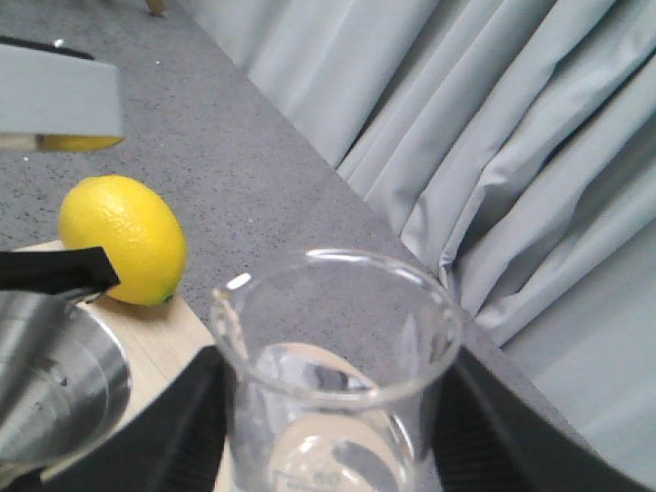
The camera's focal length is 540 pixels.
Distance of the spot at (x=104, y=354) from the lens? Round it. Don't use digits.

Fourteen centimetres

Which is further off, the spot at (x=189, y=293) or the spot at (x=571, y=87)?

The spot at (x=571, y=87)

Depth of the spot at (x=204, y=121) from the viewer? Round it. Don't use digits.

Sixty centimetres

